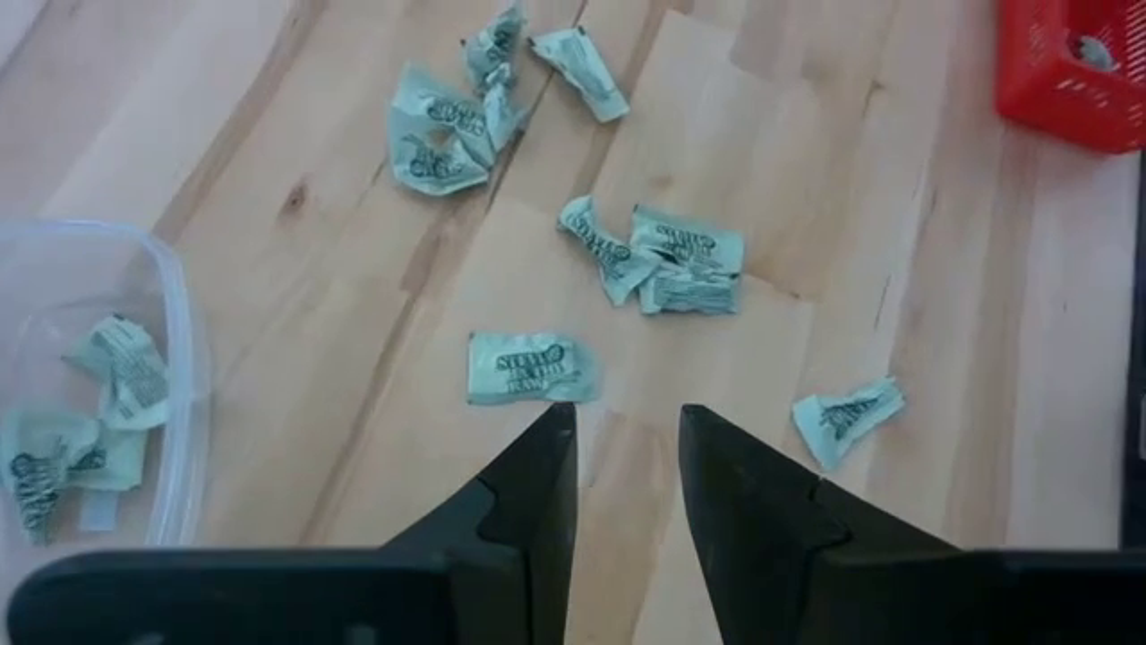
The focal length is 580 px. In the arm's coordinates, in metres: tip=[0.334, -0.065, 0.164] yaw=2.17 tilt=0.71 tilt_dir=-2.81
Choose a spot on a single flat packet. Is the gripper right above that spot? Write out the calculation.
Single flat packet: at (529, 366)
Spot straight below the gripper: (523, 486)
Gap right in the image ≈ 0.000 m
Gap up in the image ≈ 0.052 m
Image right, in the arm's axes = (cos(yaw), sin(yaw)) = (cos(2.17), sin(2.17)) = (-0.564, 0.826)
Image up, in the arm's axes = (-sin(yaw), cos(yaw)) = (-0.826, -0.564)
Move = gap right * image right + gap up * image up = 0.000 * (-0.564, 0.826) + 0.052 * (-0.826, -0.564) = (-0.043, -0.029) m
Goal = tip + move = (0.334, -0.065) + (-0.043, -0.029) = (0.291, -0.094) m
Distance to move = sqrt((-0.043)^2 + (-0.029)^2) = 0.052 m
Lined up (within 0.02 m)? 0.052 >= 0.02, so no
